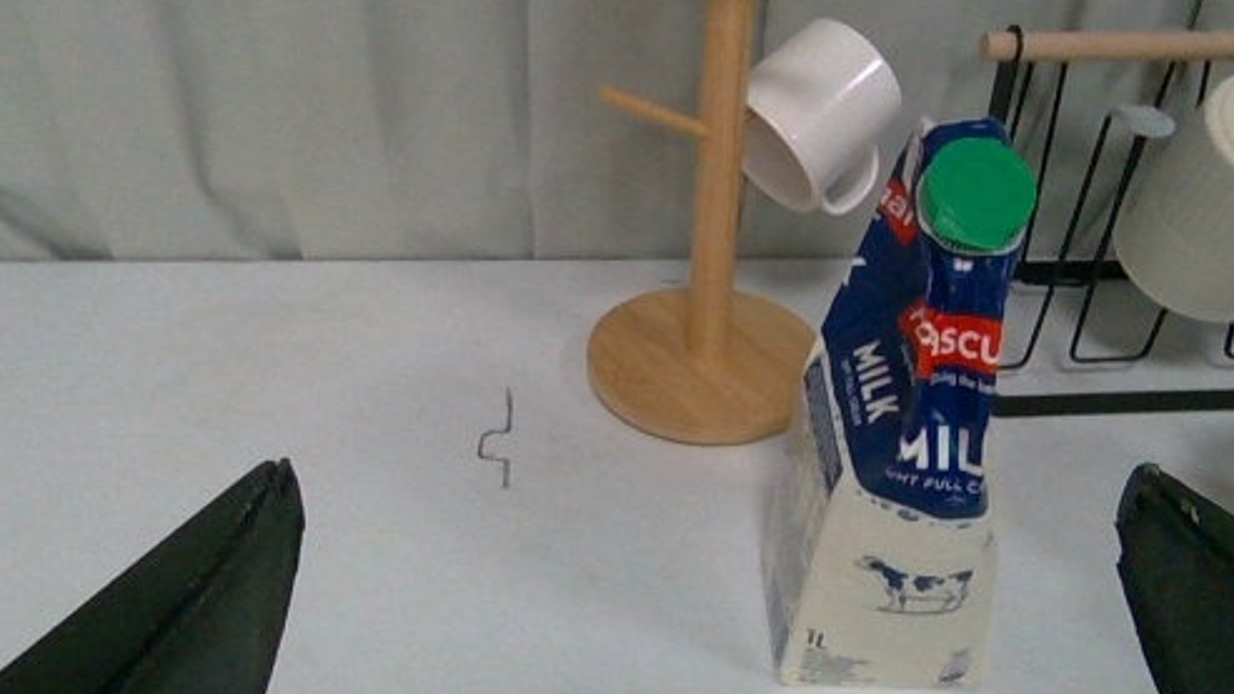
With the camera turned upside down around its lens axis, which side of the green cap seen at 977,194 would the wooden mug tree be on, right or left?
right
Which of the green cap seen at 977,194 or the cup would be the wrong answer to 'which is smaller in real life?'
the cup
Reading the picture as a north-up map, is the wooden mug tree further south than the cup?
yes
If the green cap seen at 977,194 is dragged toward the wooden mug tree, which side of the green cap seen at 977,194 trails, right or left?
right
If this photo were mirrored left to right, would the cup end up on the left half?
yes
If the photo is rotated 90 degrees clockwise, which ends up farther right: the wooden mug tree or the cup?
the cup
